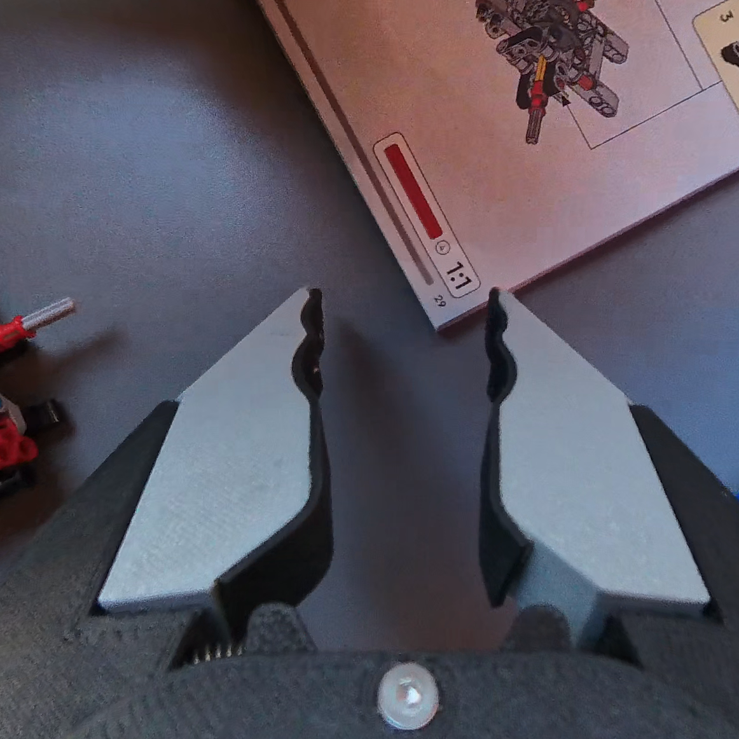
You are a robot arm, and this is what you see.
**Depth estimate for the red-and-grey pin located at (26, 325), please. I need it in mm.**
156 millimetres from the camera.

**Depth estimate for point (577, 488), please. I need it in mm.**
75 millimetres from the camera.

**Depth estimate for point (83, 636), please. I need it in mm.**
62 millimetres from the camera.

